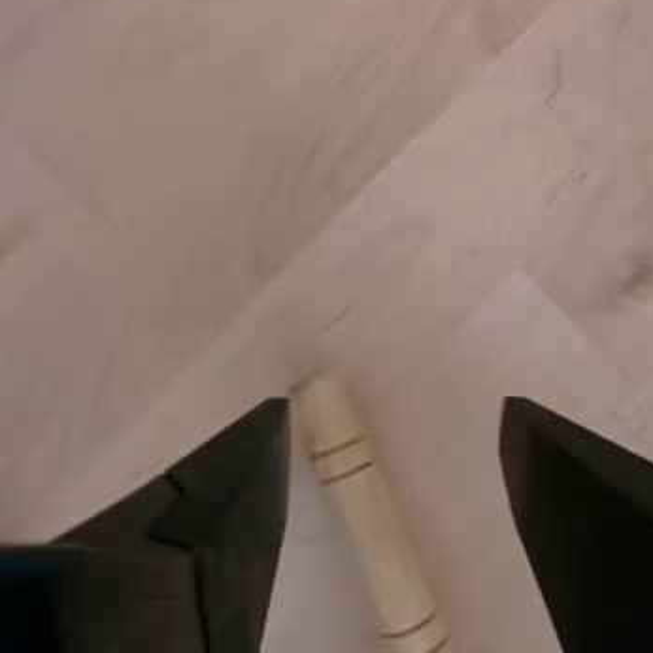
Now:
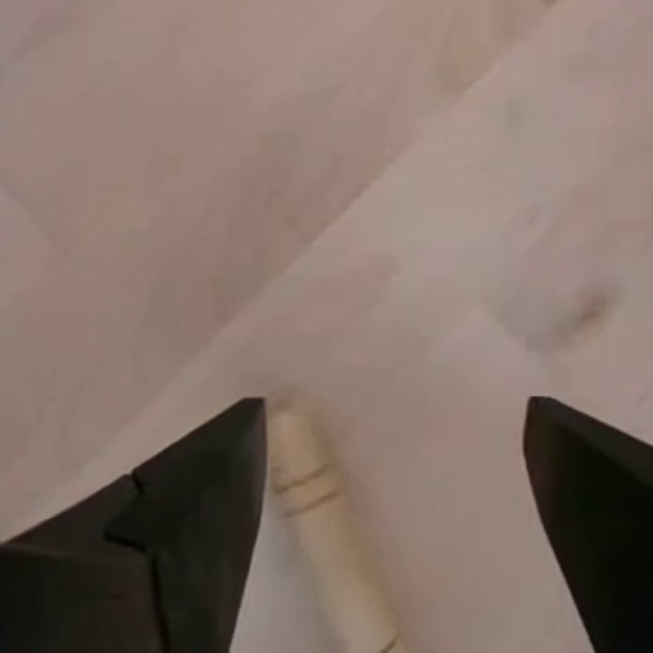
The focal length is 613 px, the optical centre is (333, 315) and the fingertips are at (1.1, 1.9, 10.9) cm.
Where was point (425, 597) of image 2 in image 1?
[464, 569]
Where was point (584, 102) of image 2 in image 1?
[633, 57]
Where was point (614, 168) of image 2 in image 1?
out of view
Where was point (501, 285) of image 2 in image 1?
[544, 248]
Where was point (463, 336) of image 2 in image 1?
[504, 301]
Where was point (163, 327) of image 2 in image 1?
[193, 296]
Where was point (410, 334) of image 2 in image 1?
[446, 300]
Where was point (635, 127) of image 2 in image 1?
out of view
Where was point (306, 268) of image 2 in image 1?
[340, 233]
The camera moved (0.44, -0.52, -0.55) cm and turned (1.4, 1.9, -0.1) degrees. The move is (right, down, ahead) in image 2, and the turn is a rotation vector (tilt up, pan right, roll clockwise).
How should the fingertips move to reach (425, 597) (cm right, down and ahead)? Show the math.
In image 1: (464, 569)
Lens distortion: small
With the camera's turn undone = (464, 569) rotated by (-1.4, -1.9, 0.1) degrees = (444, 585)
Shift in x = 444 - 425 = 19 px
Pixels from centre = 444 - 333 = 111 px
Depth = (focal length × move right - pixels from centre × move ahead) / shift = (613 × 0.44 - 111 × (-0.55)) / 19 = (269.72 - (-61.05)) / 19 = 330.77 / 19 = 17.4 cm
Right of the camera = (x - centre x) × depth / focal length = (425 - 333) × 17.4 / 613 = 2.6 cm
Down from the camera = (y - centre y) × depth / focal length = (597 - 315) × 17.4 / 613 = 8.0 cm
From the fingertips = (right, down, depth) - fingertips = (2.6, 8.0, 17.4) - (1.1, 1.9, 10.9) = (1.5, 6.1, 6.5) cm
Would the fingertips close on that exact spot? no
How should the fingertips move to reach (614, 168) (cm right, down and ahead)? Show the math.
In image 1: out of view, so can't triangulate
Estimated depth ≈ 18.3 cm
Right of the camera = (x - centre x) × depth / focal length = (614 - 333) × 18.3 / 613 = 8.4 cm
Down from the camera = (y - centre y) × depth / focal length = (168 - 315) × 18.3 / 613 = -4.4 cm
From the fingertips = (right, down, depth) - fingertips = (8.4, -4.4, 18.3) - (1.1, 1.9, 10.9) = (7.3, -6.3, 7.4) cm
Would the fingertips close on that exact spot? no
